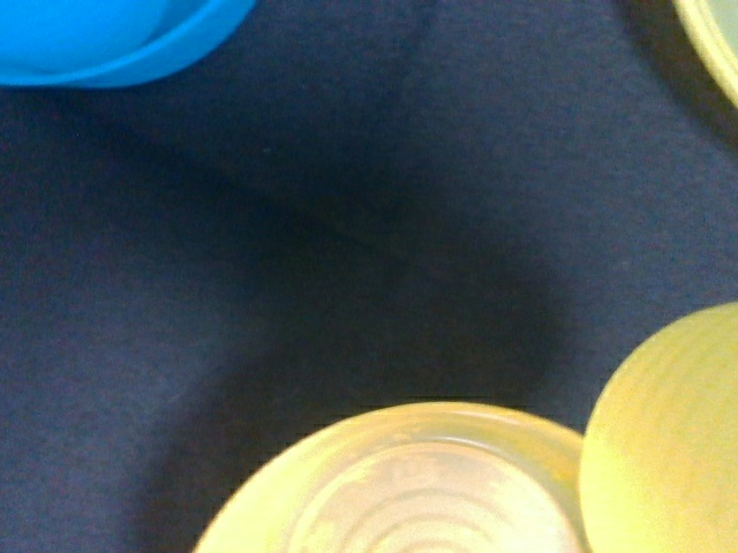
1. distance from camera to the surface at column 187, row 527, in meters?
0.192
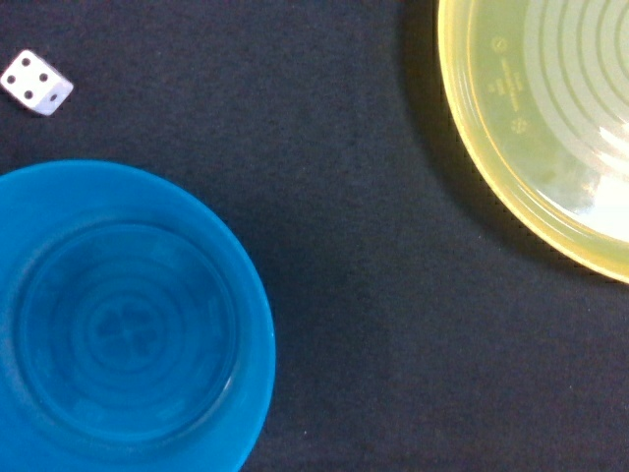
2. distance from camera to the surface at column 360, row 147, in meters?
0.230
